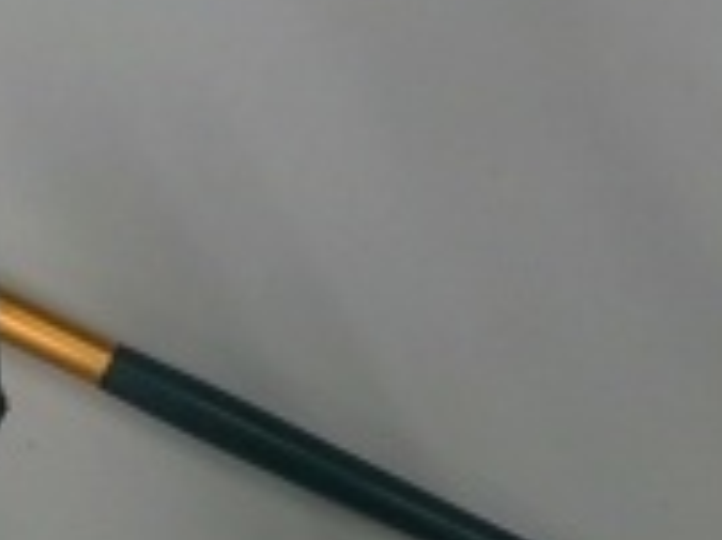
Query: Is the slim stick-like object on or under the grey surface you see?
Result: On
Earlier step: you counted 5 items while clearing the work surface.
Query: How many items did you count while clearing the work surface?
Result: I counted 5 items.
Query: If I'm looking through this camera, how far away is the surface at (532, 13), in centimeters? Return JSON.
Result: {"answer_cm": 19.3}
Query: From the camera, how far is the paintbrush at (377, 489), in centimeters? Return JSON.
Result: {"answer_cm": 17.7}
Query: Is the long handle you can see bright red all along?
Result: No, it's dark green.
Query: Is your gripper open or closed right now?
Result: I can't tell, because none of my gripper is visible in this view.
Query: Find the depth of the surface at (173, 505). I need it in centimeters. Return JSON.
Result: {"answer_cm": 17.7}
